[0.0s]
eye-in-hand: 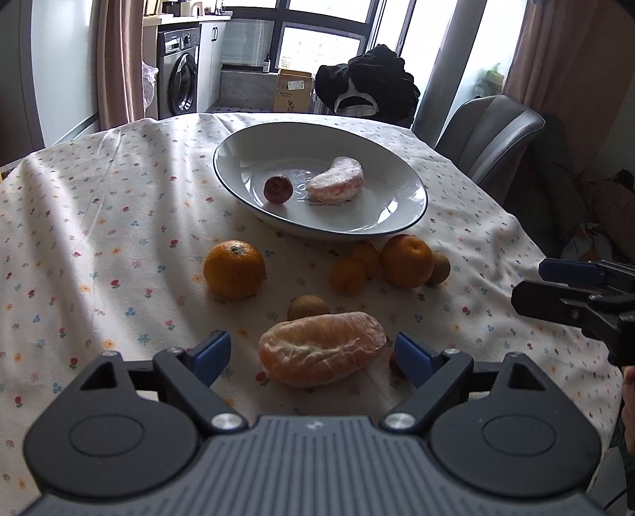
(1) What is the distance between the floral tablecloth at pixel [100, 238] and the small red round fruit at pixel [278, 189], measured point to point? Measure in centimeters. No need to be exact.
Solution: 16 cm
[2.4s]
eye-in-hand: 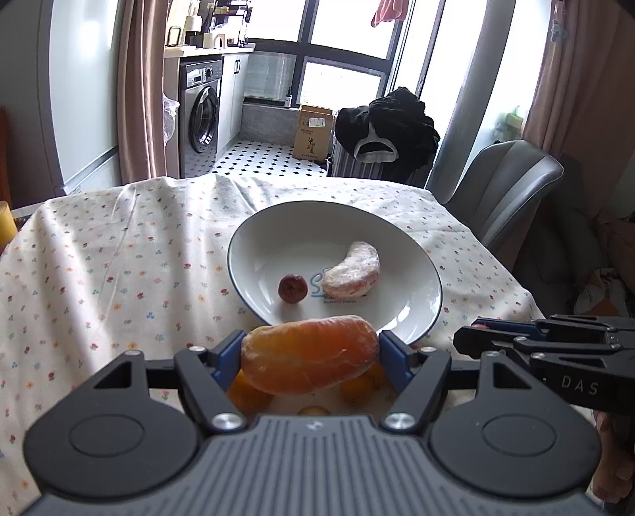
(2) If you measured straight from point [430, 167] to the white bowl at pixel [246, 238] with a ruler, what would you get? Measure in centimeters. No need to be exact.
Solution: 119 cm
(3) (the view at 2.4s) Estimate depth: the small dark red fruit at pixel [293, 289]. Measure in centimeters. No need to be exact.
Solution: 26 cm
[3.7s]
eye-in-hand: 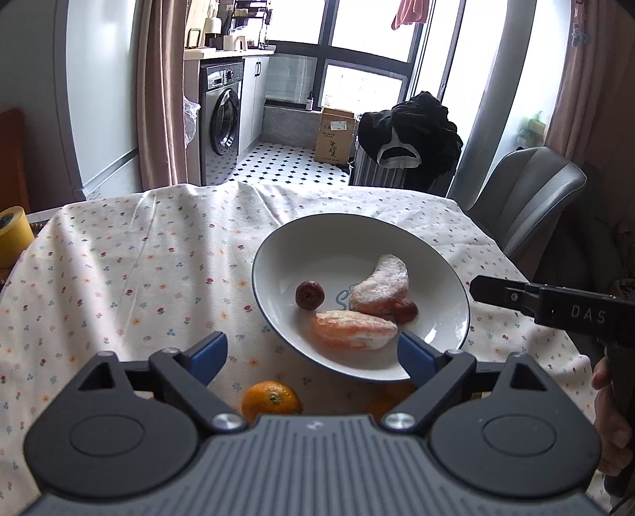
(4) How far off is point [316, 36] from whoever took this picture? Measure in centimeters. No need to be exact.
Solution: 207 cm
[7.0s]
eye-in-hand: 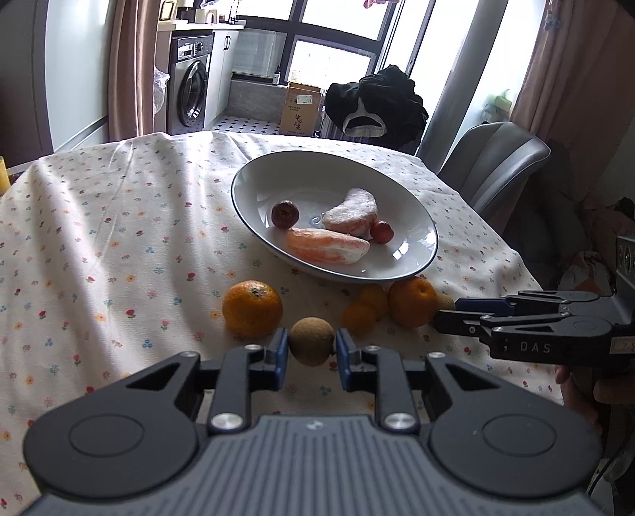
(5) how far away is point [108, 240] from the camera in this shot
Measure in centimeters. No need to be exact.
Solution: 22 cm
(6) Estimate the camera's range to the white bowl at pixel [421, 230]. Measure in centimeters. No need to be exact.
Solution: 29 cm
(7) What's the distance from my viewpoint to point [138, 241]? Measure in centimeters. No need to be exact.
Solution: 23 cm
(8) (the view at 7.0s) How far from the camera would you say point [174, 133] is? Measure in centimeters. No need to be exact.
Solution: 146 cm
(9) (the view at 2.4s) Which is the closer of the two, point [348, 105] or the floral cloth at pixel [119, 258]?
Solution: the floral cloth at pixel [119, 258]
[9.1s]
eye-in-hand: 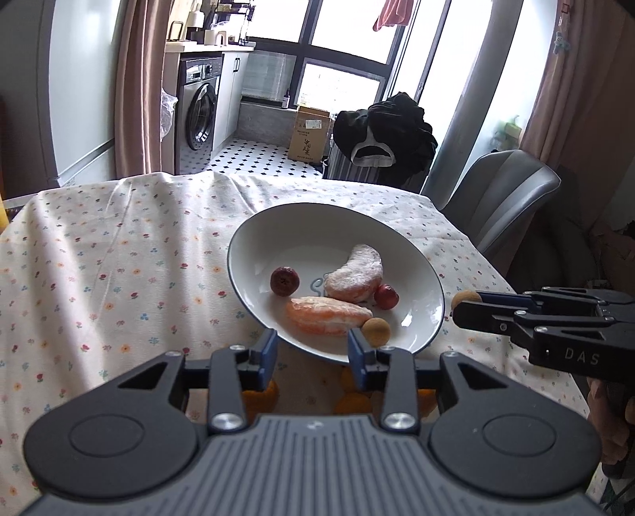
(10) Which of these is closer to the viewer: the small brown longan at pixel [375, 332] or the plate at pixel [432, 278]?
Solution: the small brown longan
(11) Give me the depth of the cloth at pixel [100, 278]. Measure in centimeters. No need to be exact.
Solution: 23 cm
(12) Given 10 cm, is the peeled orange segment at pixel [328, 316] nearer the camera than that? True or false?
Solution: false
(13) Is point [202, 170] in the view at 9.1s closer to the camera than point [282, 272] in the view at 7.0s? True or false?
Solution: false
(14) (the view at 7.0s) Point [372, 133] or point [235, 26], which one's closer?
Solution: point [372, 133]
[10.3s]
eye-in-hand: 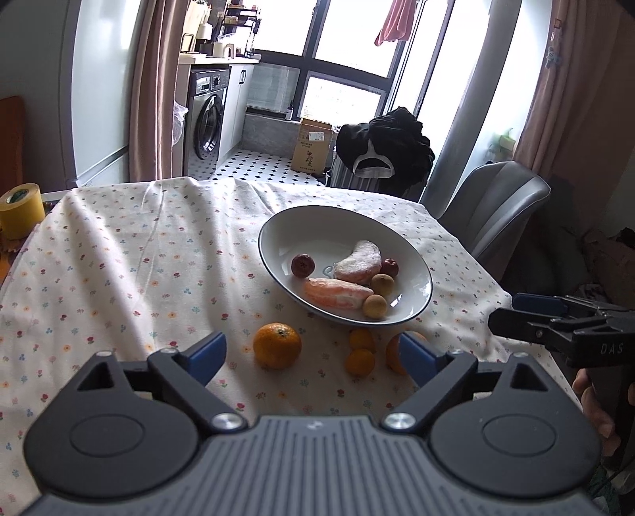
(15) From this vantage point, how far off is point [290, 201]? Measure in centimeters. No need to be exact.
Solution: 48 cm
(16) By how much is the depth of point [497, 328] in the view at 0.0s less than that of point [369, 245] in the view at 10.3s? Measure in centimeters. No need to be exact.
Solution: 17 cm
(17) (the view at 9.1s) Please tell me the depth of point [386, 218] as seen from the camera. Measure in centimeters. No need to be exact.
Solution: 44 cm
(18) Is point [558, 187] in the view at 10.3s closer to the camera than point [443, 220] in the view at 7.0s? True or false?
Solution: false
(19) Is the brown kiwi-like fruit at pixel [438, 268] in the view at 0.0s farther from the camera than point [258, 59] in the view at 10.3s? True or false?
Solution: false
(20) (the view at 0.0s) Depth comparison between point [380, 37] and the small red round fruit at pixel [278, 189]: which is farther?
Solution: point [380, 37]
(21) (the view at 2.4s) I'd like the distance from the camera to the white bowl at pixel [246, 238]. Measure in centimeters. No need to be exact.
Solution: 28 cm
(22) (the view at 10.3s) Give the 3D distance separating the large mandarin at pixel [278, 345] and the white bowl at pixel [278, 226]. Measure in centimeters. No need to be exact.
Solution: 17 cm
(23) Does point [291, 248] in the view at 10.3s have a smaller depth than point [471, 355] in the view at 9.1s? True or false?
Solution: false
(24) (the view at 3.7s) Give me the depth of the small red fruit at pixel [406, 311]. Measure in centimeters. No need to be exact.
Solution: 26 cm
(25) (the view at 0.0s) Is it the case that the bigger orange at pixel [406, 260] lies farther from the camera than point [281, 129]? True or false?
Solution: false
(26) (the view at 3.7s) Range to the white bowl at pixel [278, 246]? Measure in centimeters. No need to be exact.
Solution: 29 cm
